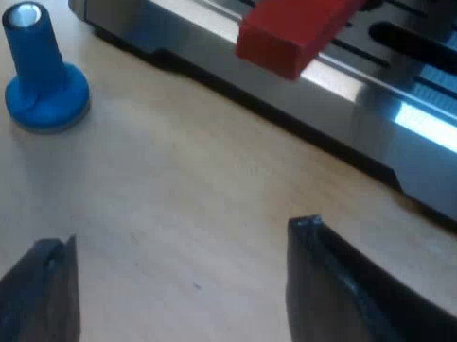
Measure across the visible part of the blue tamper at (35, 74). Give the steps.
Actual size: about 7.4 cm
Edges: (2, 16), (65, 126)
Size in pixels = sqrt((65 - 2)^2 + (126 - 16)^2) = 127 px
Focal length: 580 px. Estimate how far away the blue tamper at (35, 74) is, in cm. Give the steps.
Distance from the camera = focal length * actual size / size in pixels = 580 * 7.4 / 127 = 33.8 cm
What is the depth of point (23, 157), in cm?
34.3
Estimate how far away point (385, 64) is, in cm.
30.3
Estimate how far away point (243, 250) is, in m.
0.30
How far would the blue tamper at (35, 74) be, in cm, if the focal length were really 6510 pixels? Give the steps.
Distance from the camera = focal length * actual size / size in pixels = 6510 * 7.4 / 127 = 379.3 cm
